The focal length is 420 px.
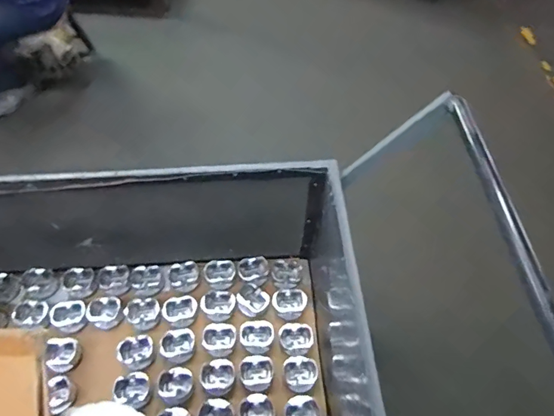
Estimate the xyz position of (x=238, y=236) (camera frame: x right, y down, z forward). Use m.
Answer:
(-0.123, 0.090, 1.318)

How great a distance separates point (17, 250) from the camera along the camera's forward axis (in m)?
1.242

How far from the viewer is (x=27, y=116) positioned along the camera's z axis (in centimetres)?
208.2

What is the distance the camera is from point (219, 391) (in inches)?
45.47

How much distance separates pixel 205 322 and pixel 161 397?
0.758 feet

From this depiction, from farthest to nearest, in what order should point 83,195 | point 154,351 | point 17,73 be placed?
1. point 17,73
2. point 154,351
3. point 83,195

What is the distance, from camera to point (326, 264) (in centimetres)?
128.3

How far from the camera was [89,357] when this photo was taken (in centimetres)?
122.5

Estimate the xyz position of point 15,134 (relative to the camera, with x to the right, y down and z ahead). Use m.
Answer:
(-1.307, -0.364, 2.046)

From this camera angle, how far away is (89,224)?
1.196m

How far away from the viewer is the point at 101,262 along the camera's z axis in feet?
4.378

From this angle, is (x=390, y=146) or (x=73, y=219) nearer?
(x=390, y=146)

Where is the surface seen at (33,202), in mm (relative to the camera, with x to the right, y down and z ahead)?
(-642, -13, 1079)

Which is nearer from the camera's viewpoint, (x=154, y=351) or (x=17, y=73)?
(x=154, y=351)

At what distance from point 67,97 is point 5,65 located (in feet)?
0.973

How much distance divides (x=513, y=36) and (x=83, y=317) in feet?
8.616

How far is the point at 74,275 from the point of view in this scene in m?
1.319

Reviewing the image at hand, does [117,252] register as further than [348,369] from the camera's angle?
Yes

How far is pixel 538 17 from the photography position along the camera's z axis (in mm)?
2308

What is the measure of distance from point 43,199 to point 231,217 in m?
0.510

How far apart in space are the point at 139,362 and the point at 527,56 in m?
2.537

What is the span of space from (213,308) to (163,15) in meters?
1.915

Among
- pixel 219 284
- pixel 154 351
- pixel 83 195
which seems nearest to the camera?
pixel 83 195
